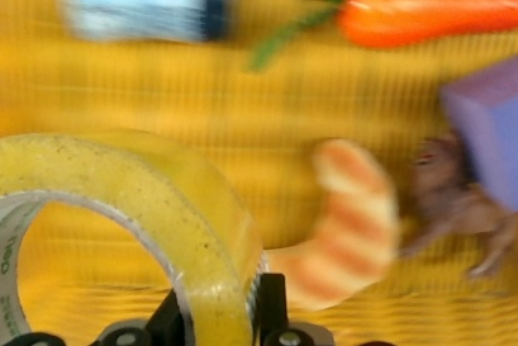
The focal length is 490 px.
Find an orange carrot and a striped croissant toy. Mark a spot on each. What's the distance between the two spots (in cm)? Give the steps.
Orange carrot: pixel (394, 5), depth ≈ 25.3 cm
Striped croissant toy: pixel (346, 256), depth ≈ 29.4 cm
Difference in the image plane ≈ 14.2 cm
Depth difference = 29.4 - 25.3 = 4.1 cm
Distance = √(difference in the image plane² + depth difference²) = √(14.2² + 4.1²) = 14.8 cm
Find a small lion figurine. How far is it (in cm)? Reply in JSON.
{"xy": [454, 204], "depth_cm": 28.9}
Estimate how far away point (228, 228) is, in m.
0.145
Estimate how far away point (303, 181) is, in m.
0.314
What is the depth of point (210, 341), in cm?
12.9
